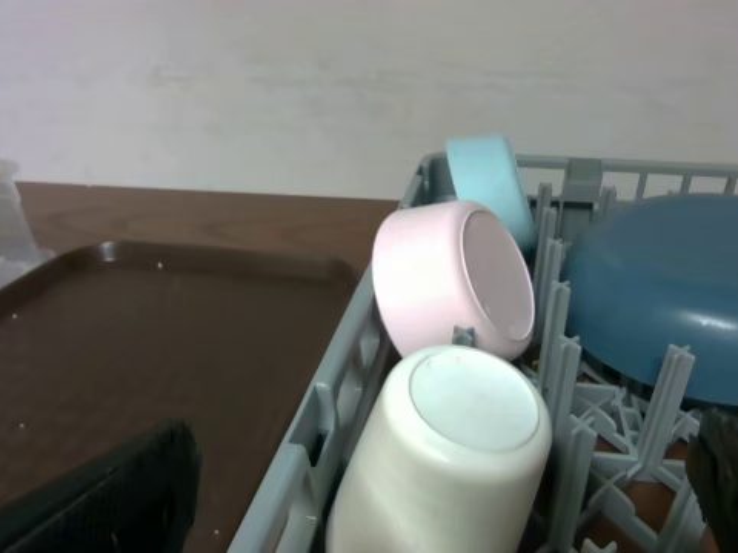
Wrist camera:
What's the lateral misalignment of the small white bowl at (449,266) relative to the jaws (metres)? Use a full sentence.
The lateral shift required before the jaws line up with the small white bowl at (449,266) is 0.006 m right.
What advance is still needed to bring the fingertips level with the small white bowl at (449,266) (metres)? Use a full sentence.
For the fingertips to be even with the small white bowl at (449,266), the arm must advance 0.174 m.
